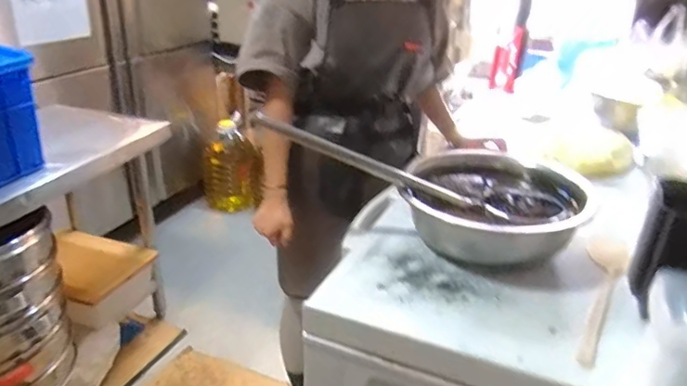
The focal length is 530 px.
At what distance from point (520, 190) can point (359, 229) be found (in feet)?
0.96

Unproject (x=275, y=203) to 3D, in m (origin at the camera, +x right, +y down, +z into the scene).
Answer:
(-0.144, 0.022, 1.116)

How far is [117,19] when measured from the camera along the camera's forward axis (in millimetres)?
2123

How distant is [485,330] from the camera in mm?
729

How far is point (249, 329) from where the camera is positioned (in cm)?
184.7

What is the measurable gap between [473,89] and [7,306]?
205.6 centimetres

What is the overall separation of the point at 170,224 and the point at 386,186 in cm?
187.3

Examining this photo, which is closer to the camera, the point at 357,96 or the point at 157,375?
the point at 357,96

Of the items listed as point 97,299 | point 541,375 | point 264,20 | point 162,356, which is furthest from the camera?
point 162,356

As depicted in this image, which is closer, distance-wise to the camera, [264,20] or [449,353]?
[449,353]

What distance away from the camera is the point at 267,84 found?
1118 mm

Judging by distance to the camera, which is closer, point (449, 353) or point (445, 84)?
point (449, 353)

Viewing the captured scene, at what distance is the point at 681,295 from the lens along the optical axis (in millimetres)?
634

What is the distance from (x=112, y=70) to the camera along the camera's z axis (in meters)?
2.24

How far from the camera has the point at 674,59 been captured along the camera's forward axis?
2009mm

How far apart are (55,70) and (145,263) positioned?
883mm

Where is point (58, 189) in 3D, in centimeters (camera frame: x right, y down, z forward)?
(-73.3, -0.8, 136.8)

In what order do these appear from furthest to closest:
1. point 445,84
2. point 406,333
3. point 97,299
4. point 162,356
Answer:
1. point 445,84
2. point 162,356
3. point 97,299
4. point 406,333

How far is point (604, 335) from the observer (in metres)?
0.71

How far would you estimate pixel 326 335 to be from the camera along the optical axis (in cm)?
77.8

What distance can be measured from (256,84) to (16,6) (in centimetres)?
124.2

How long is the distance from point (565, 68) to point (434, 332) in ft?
7.03

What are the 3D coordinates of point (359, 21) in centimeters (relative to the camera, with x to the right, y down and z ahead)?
(3.3, -35.1, 108.7)
